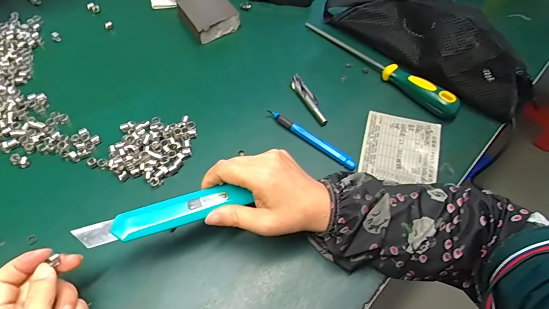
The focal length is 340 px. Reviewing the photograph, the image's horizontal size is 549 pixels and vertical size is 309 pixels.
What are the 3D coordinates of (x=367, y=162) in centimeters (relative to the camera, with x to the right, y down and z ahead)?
(11.0, 0.9, 40.7)

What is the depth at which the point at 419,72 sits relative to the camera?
1.566ft

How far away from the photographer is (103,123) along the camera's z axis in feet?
1.399

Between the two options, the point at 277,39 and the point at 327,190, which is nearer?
the point at 327,190

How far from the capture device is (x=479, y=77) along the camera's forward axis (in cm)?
45.2

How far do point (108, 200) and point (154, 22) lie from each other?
11.71 inches

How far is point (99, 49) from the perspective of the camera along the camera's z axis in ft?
1.634

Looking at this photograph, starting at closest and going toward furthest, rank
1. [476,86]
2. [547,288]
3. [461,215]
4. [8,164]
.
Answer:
[547,288], [461,215], [8,164], [476,86]

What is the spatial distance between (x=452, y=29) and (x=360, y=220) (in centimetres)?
30.4

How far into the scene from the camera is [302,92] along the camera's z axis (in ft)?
1.480

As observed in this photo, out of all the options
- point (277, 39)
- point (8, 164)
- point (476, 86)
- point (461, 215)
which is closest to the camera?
point (461, 215)

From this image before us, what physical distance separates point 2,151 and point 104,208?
0.462 feet

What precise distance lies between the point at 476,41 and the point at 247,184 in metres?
0.359

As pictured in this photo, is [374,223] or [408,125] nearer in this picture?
[374,223]

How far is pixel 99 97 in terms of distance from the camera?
0.456 meters

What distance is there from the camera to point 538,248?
27.4 centimetres

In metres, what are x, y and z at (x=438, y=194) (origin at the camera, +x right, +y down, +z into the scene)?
(0.156, 0.038, 0.326)

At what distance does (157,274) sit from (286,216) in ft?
0.463

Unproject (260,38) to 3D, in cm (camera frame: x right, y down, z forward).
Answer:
(-2.2, -17.7, 52.4)

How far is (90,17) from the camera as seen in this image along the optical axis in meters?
0.527

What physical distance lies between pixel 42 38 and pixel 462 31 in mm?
571

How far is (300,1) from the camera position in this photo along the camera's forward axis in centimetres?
55.7

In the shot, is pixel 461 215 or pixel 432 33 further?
pixel 432 33
